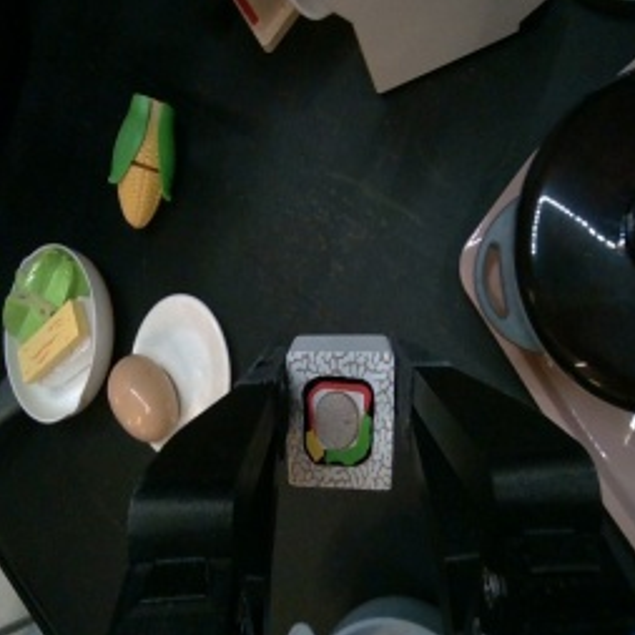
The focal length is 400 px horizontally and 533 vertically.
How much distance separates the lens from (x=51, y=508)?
382mm

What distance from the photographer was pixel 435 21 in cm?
22.2

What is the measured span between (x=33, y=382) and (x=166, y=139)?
20.7 centimetres

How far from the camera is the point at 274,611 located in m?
0.287

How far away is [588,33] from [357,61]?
0.461ft

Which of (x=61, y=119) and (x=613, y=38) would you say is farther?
(x=61, y=119)

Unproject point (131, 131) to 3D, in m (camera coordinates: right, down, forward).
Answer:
(-0.147, -0.110, 0.310)

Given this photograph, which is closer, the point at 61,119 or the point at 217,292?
the point at 217,292

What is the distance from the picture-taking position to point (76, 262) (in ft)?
1.147

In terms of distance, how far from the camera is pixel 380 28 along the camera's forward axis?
0.727 ft

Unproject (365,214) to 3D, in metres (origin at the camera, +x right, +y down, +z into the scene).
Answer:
(0.033, -0.053, 0.272)

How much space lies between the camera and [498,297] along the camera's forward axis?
0.202 metres

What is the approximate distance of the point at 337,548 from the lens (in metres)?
0.271

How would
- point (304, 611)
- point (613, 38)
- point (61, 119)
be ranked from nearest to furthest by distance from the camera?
point (613, 38), point (304, 611), point (61, 119)

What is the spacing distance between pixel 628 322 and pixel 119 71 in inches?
17.16

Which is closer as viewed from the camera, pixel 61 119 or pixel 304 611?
pixel 304 611

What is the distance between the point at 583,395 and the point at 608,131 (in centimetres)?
11.4

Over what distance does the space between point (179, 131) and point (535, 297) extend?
0.991ft

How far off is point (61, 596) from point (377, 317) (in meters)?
0.358

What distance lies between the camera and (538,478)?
0.234 ft

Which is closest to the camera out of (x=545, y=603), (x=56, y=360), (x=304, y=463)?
(x=545, y=603)

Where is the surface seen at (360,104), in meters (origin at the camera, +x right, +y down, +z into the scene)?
(0.030, -0.113, 0.279)

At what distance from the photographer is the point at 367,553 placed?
26.2cm
